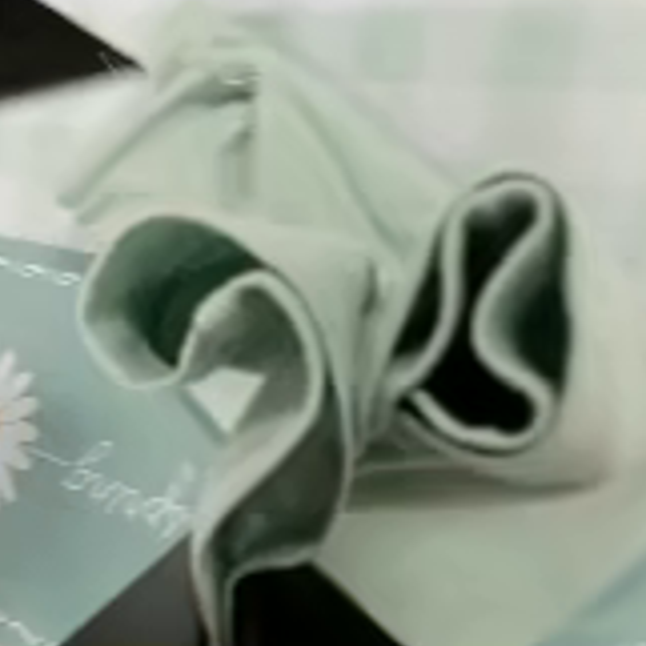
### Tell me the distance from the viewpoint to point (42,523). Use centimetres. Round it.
Looking through the camera, point (42,523) is about 57cm away.

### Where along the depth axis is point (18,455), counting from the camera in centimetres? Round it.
The distance between the lens and point (18,455) is 59cm.

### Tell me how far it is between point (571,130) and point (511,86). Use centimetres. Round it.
The real-world distance between point (571,130) and point (511,86) is approximately 4cm.

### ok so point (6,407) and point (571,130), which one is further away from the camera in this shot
Of point (6,407) and point (571,130), the one farther from the camera is point (6,407).

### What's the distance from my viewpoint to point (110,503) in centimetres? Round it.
The camera sees point (110,503) at a depth of 54cm.

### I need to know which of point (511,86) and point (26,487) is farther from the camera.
Seen from the camera, of point (511,86) and point (26,487) the further one is point (26,487).

